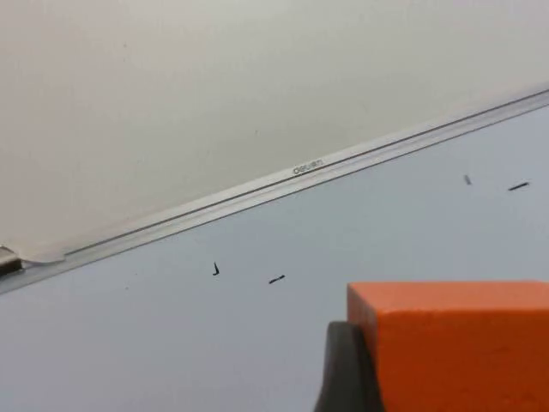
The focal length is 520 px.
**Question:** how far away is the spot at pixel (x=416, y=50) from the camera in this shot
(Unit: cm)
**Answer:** 40.0

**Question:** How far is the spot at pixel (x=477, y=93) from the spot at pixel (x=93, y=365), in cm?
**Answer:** 33.9

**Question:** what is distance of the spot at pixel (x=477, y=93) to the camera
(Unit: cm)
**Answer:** 40.1

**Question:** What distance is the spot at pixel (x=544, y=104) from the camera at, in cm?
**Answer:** 40.0

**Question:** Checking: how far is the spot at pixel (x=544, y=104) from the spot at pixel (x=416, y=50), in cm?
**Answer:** 10.5

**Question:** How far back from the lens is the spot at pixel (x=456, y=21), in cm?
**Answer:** 40.6

